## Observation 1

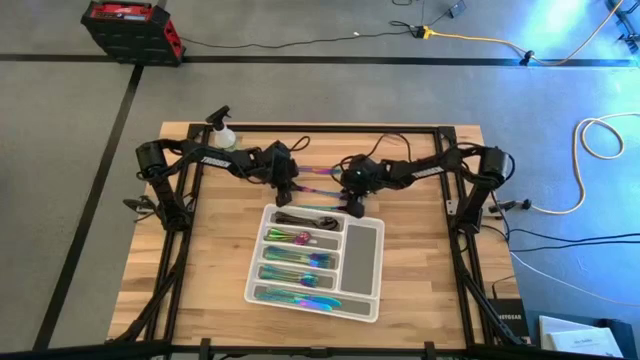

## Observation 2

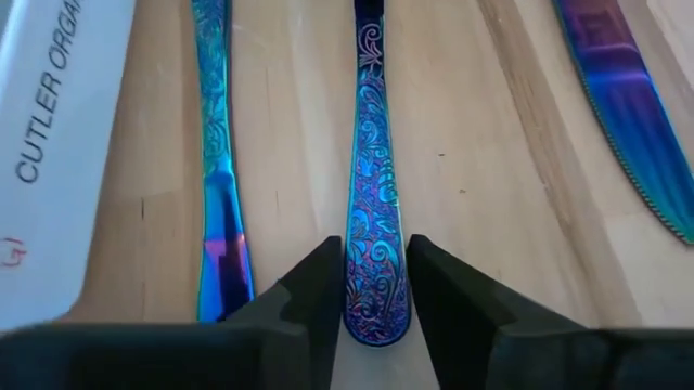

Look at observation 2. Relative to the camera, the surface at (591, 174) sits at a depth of 10.8 centimetres.
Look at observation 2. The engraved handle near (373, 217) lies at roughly 10.0 centimetres from the camera.
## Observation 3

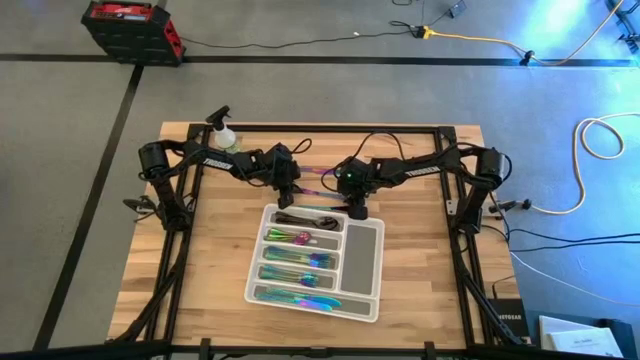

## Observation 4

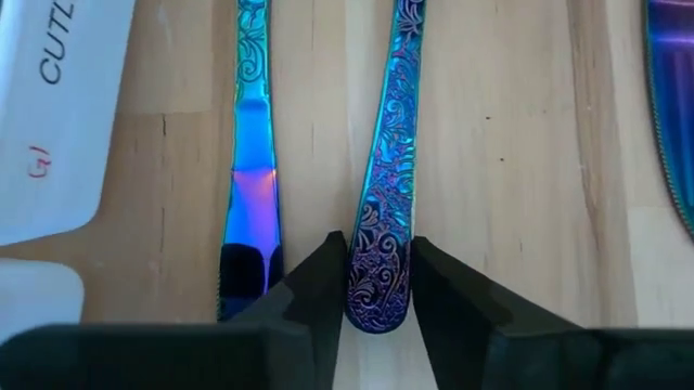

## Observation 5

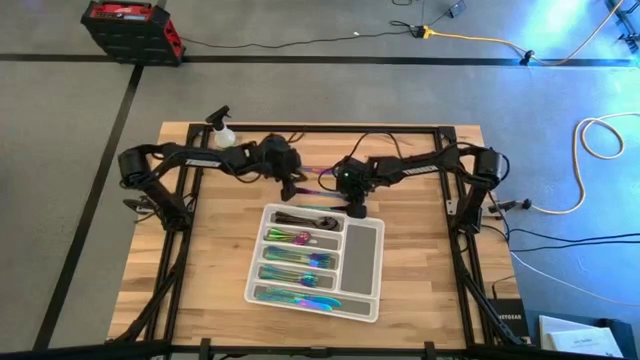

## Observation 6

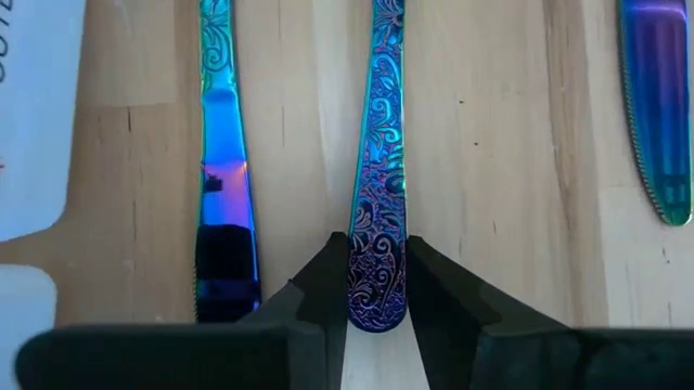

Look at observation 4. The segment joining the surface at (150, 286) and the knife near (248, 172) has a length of 4.3 centimetres.
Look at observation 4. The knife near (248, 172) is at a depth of 9.9 centimetres.
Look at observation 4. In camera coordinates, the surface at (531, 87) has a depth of 10.7 centimetres.
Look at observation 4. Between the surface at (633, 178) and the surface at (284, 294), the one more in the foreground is the surface at (284, 294).
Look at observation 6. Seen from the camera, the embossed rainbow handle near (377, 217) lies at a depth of 10.0 centimetres.
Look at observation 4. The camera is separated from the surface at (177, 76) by 10.6 centimetres.
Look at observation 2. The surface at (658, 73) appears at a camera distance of 11.4 centimetres.
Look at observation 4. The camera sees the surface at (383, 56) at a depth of 10.8 centimetres.
